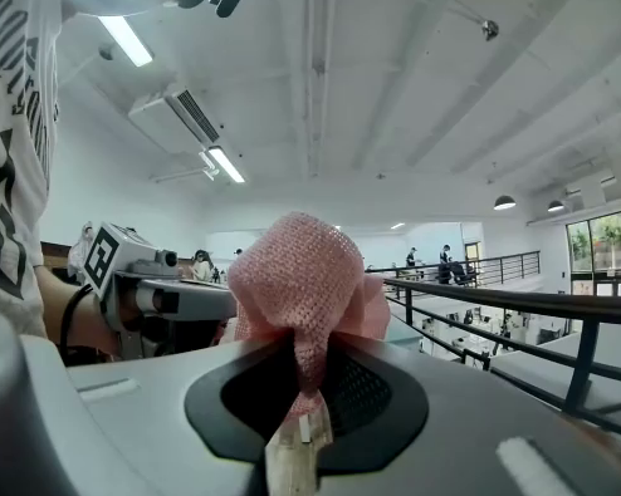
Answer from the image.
Between point (x=372, y=107) and the pink cloth at pixel (x=296, y=283), the more distant from the lens is point (x=372, y=107).
Point (x=454, y=91) sits 1.95 meters from the camera.
Between point (x=444, y=89) and point (x=467, y=241), the one that lies farther from the camera is point (x=467, y=241).
Of point (x=373, y=88) and point (x=460, y=200), the more distant from the viewpoint is point (x=460, y=200).
